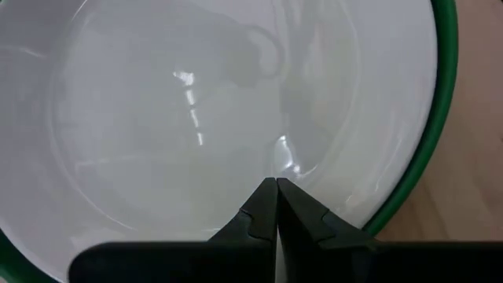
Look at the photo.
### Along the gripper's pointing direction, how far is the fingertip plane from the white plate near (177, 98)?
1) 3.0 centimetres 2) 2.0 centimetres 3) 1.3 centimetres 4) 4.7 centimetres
4)

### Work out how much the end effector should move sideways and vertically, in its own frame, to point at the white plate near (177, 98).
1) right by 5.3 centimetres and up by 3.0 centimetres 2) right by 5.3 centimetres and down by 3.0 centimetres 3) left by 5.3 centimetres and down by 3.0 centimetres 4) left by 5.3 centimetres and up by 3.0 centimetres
4)

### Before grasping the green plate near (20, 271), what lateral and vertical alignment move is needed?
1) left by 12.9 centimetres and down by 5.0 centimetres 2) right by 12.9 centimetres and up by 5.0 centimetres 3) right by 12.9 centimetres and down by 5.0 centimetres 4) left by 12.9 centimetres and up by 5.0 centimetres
1)

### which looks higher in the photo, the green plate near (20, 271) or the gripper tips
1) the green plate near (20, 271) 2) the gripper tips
2)

